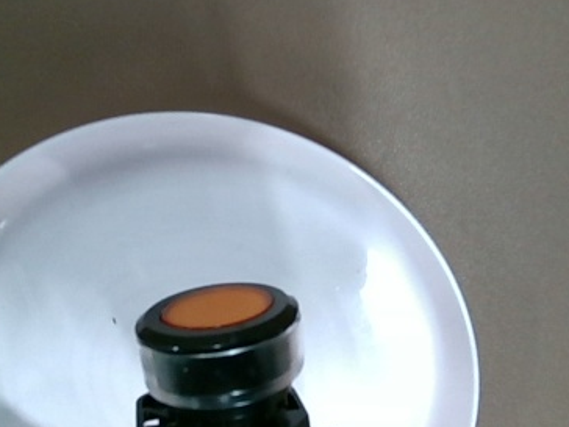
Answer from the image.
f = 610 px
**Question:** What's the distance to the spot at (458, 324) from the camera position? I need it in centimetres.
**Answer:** 18.9 cm

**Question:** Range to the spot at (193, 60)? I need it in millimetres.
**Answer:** 186 mm

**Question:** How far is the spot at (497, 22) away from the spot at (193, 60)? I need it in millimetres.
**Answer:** 93 mm

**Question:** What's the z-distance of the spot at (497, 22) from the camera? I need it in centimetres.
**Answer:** 18.5 cm

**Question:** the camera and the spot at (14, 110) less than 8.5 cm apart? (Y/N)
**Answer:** N

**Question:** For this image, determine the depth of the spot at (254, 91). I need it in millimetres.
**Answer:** 188 mm

